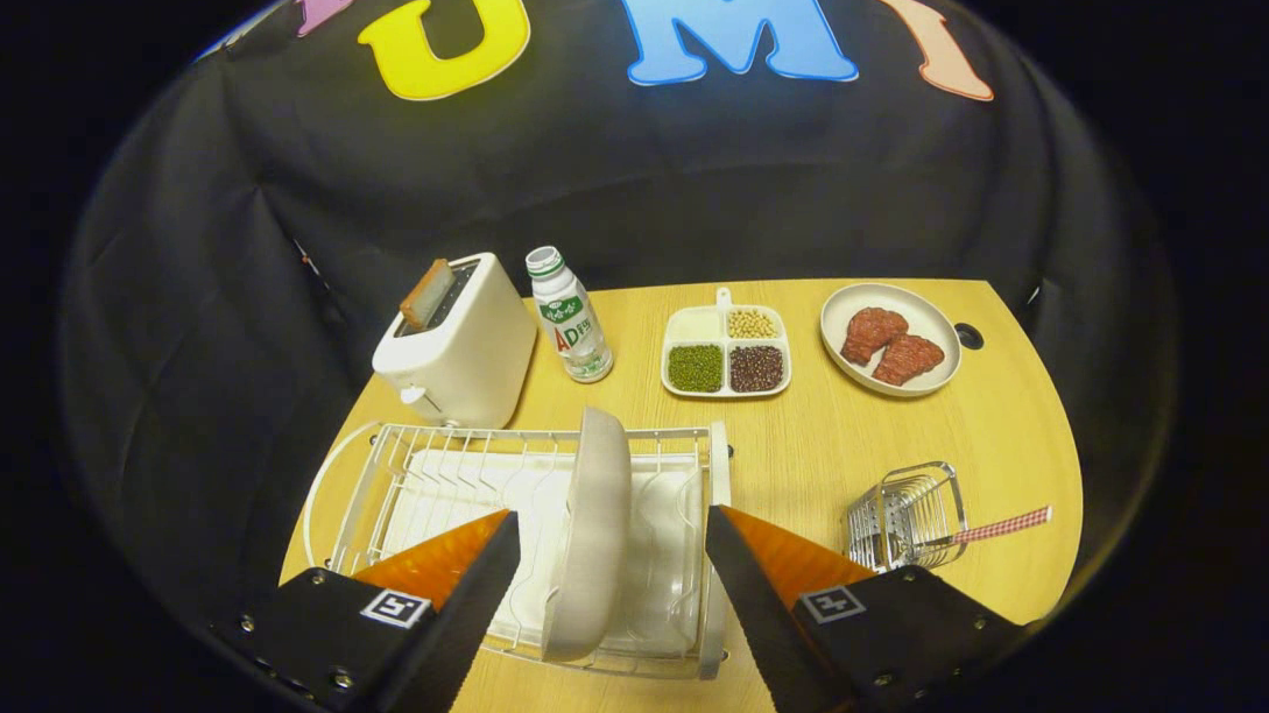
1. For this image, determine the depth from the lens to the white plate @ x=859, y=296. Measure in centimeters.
47.7 centimeters.
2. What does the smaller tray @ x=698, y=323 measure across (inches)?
6.4 inches.
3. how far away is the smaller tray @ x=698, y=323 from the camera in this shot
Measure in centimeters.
52.1 centimeters.
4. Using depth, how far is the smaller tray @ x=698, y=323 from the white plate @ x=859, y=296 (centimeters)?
25.2 centimeters.
